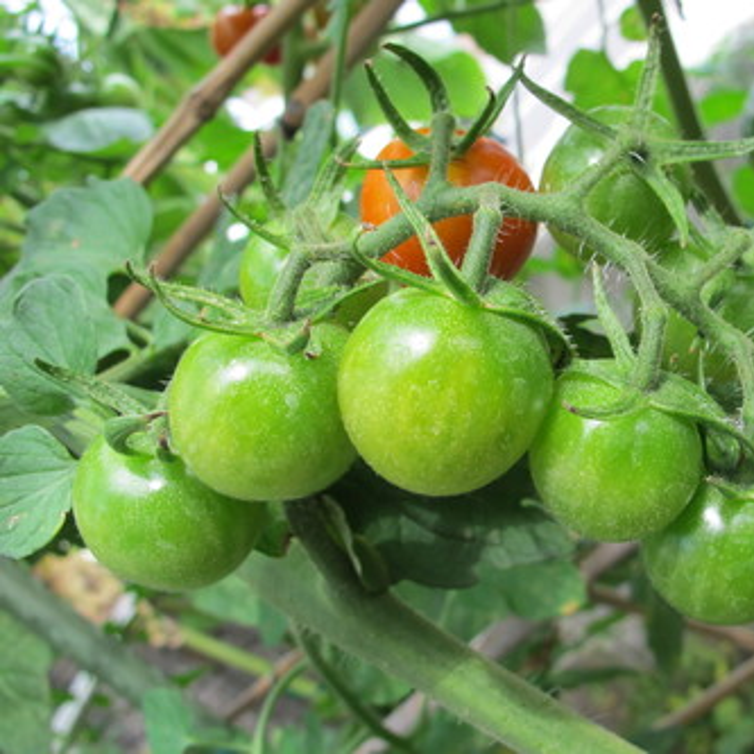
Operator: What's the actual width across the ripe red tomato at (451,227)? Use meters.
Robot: around 0.029 meters
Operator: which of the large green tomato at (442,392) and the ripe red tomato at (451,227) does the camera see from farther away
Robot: the ripe red tomato
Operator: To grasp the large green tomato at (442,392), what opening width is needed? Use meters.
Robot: around 0.029 meters
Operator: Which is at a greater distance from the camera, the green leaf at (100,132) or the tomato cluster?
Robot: the green leaf
